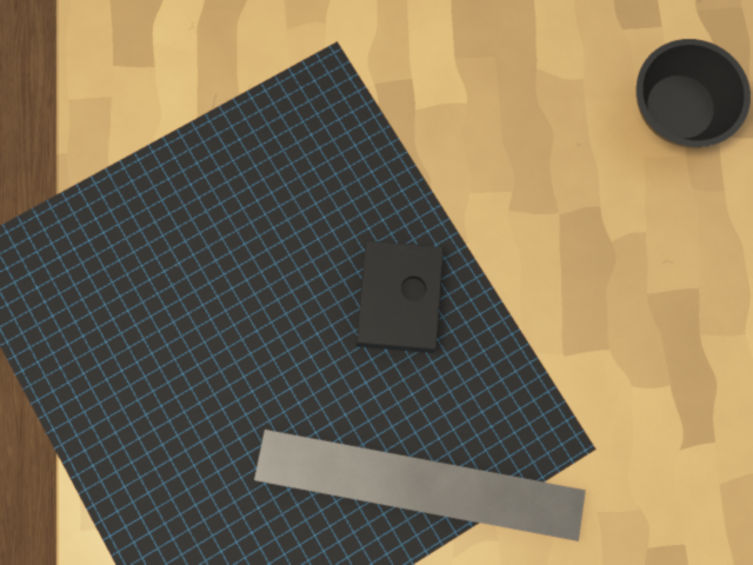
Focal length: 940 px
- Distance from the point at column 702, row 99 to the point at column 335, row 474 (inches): 14
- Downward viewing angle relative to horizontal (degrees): 78
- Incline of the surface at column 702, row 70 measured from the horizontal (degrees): 63
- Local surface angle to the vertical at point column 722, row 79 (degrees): 24
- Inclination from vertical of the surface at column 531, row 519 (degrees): 90
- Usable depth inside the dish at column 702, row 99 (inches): 1
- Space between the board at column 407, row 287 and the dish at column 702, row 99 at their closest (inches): 6
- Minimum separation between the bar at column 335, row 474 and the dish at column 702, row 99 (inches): 9
